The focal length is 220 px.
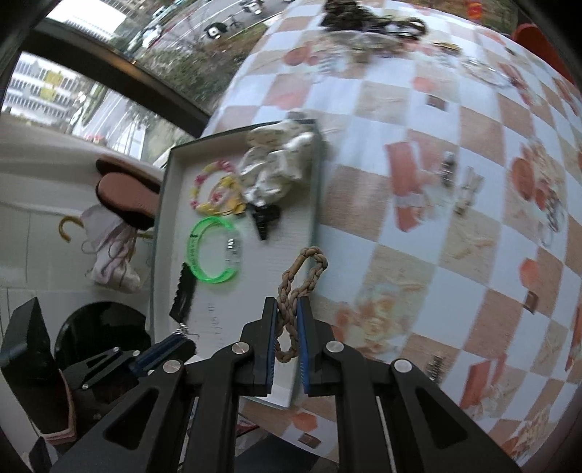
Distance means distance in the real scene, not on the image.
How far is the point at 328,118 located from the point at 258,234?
0.158 m

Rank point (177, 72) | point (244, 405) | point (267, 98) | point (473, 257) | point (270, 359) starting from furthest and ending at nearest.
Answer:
point (177, 72) → point (267, 98) → point (244, 405) → point (473, 257) → point (270, 359)

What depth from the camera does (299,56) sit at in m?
0.247

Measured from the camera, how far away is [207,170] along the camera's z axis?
27.1 cm

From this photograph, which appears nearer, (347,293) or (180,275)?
(347,293)

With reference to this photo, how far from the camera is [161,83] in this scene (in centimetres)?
48.1

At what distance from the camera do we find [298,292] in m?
0.125

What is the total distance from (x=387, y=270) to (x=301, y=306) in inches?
4.75

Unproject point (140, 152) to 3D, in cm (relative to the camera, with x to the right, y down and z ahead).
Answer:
(-182.8, -120.5, 219.9)

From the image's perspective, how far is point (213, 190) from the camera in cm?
26.2

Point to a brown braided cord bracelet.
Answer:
[300, 280]

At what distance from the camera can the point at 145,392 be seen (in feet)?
0.166

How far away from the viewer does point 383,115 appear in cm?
20.1

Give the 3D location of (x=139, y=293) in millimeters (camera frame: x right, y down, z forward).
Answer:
(-533, 167, 683)

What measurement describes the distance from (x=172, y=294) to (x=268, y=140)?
0.242m

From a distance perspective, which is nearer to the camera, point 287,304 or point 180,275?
point 287,304

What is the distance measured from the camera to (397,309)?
0.185 meters

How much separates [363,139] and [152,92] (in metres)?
0.643
